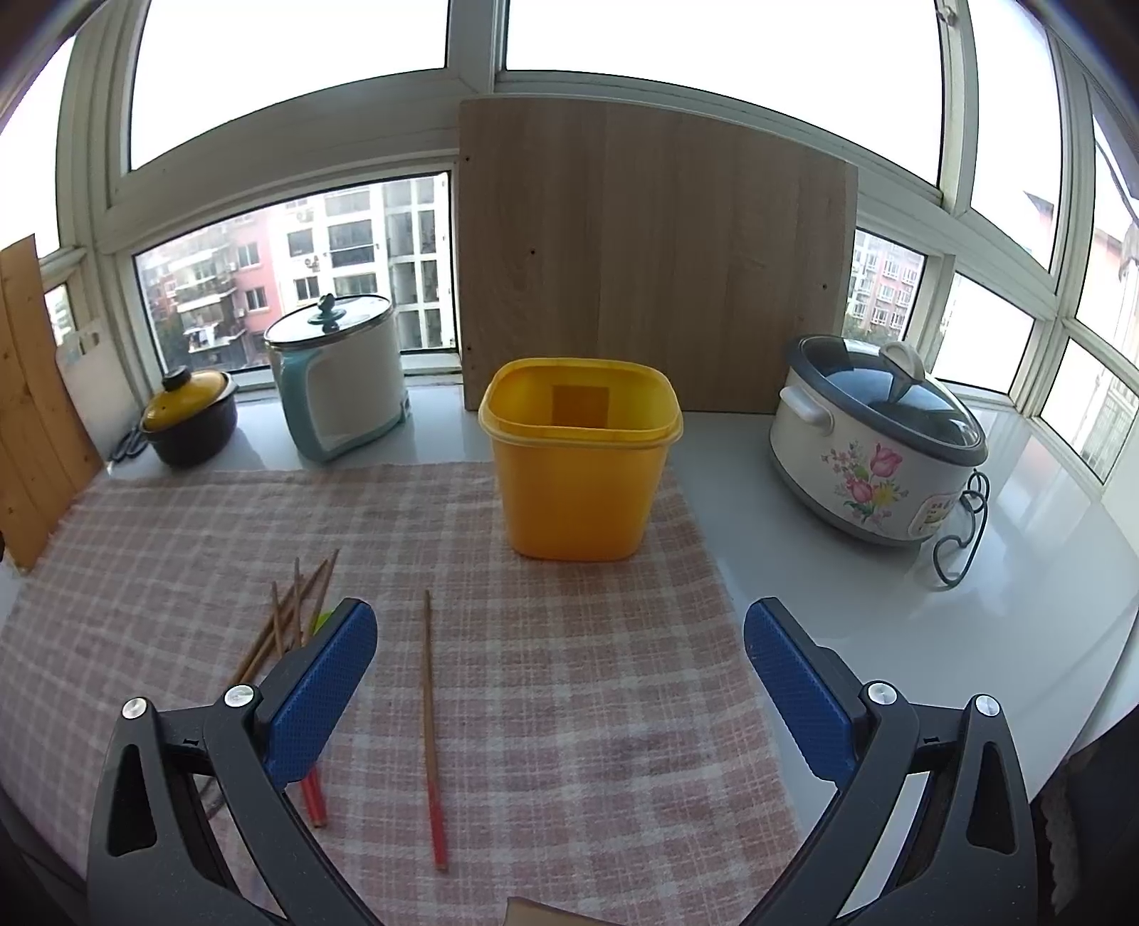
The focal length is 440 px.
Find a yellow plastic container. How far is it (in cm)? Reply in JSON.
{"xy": [583, 435], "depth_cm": 28.3}
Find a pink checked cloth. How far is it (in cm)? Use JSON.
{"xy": [611, 766], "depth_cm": 23.8}
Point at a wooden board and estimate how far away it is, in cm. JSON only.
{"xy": [674, 242], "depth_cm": 47.8}
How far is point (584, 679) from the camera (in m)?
0.292
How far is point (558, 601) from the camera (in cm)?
34.6
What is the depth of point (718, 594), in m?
0.343
